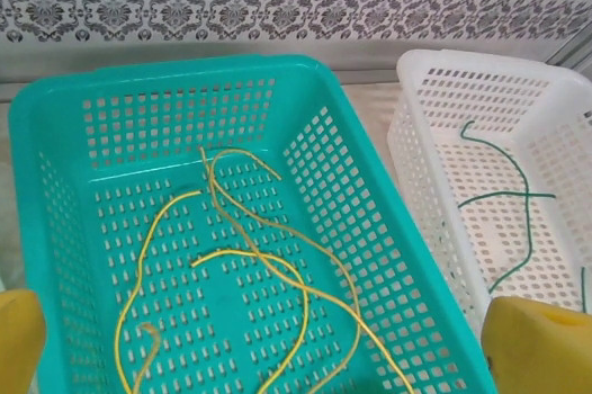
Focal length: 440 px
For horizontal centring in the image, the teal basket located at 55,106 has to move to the right.
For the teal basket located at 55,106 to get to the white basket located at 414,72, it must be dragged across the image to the right.
